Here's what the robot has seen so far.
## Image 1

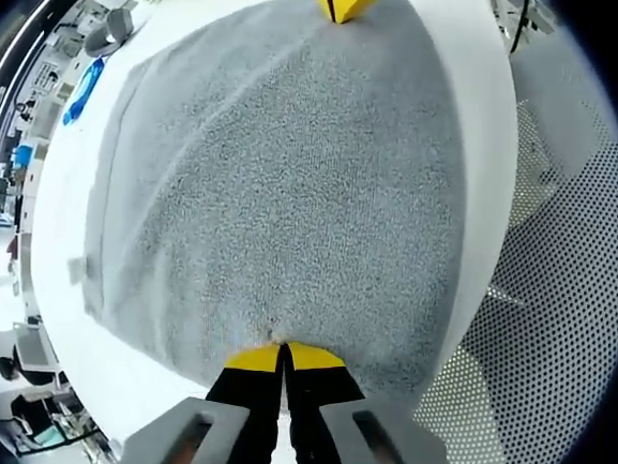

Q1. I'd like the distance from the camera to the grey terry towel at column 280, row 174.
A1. 12.5 cm

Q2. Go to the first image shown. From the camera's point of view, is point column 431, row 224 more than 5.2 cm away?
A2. yes

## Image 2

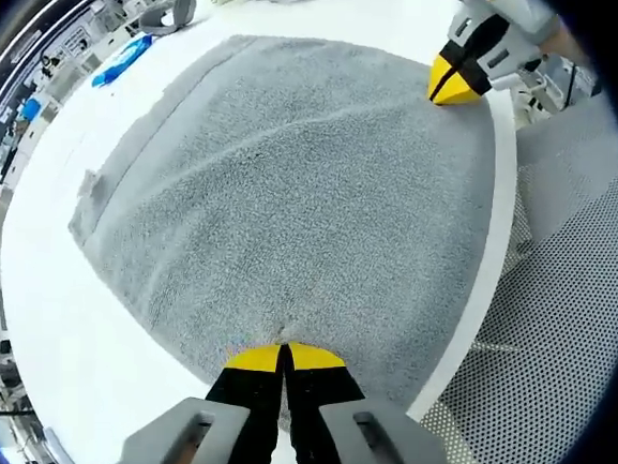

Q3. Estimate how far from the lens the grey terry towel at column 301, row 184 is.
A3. 14.7 cm

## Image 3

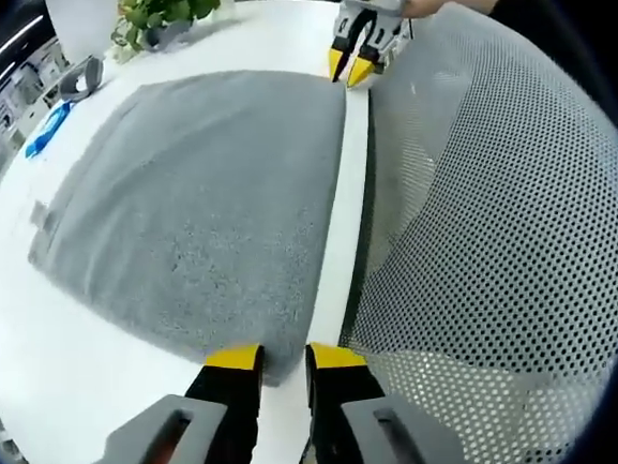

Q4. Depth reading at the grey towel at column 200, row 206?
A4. 16.6 cm

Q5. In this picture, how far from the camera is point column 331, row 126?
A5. 21.9 cm

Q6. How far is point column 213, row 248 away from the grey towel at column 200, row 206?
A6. 3.9 cm

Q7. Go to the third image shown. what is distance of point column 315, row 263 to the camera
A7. 15.6 cm

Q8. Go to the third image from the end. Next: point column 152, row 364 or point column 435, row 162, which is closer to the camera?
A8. point column 435, row 162

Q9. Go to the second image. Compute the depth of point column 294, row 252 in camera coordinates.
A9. 13.4 cm

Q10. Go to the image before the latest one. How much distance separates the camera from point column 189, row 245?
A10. 13.8 cm

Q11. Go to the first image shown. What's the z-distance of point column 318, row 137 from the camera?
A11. 12.1 cm

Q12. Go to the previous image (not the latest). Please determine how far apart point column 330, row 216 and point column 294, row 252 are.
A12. 3.1 cm

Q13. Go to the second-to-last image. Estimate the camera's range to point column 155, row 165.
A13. 16.4 cm

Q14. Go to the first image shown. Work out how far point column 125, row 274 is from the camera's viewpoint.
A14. 15.3 cm

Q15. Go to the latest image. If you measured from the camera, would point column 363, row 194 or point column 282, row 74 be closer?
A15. point column 363, row 194

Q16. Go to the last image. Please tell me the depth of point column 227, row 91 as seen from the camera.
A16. 24.3 cm

